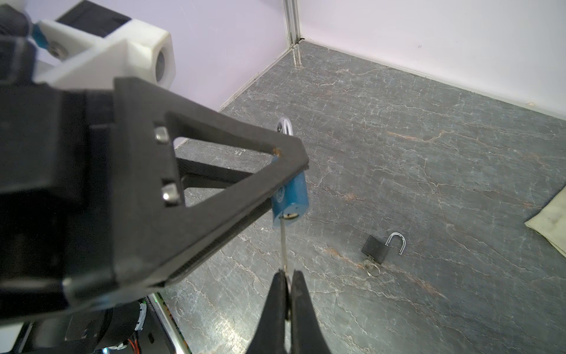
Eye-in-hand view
Q: Give the along-axis distance from the fingertip plane to the blue padlock at pixel (289, 201).
A: 0.9 inches
Q: how to center the jaws on the blue padlock at pixel (289, 201)? left or right, up or down, how much
A: 0.1 inches to the right; 1.2 inches up
Q: Lateral offset, tool tip to the dark padlock at pixel (376, 250)?
A: 5.7 inches to the right
Q: How far away along the pointing direction is the dark padlock at pixel (376, 250) from the gripper fingertips?
A: 6.4 inches
